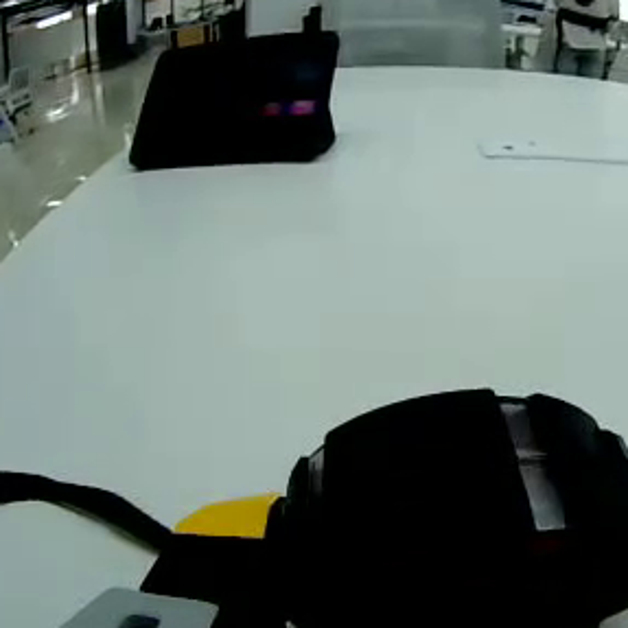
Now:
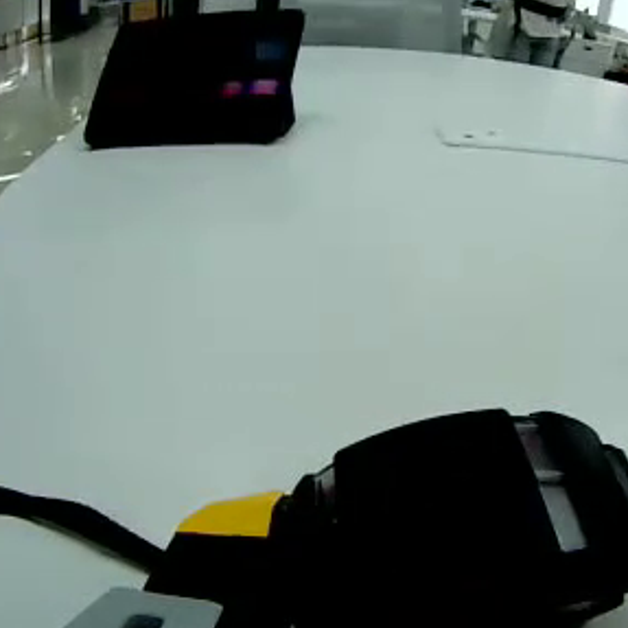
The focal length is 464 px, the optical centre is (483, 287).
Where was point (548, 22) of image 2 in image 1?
[591, 34]
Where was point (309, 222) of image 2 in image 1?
[346, 234]
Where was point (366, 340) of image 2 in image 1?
[394, 346]
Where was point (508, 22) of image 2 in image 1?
[552, 36]
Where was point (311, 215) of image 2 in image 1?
[348, 228]
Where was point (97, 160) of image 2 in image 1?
[142, 180]
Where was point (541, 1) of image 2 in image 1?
[581, 12]
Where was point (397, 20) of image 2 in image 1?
[439, 38]
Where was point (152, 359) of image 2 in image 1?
[185, 364]
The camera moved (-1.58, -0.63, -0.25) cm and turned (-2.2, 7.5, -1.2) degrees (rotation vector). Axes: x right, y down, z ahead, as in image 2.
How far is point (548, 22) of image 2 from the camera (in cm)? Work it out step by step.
In image 1: (591, 34)
Lens distortion: too large to triangulate
Depth ≈ 225.4 cm
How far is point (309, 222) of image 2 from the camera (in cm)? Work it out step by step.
In image 1: (346, 234)
Lens distortion: too large to triangulate
Depth ≈ 29.1 cm
